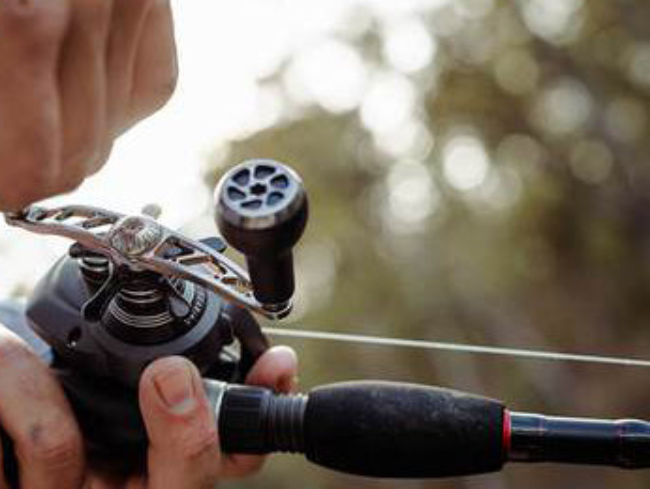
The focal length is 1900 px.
What's the range from the camera to the reel handle knob at (263, 224) in mm?
=> 508
Tell me if the black eva foam grip at (402, 431) is nearer to the camera than 700 millimetres.
=> yes
Compute the depth of the baitcasting reel at (160, 296) in camera coordinates. Use mm.
=> 588
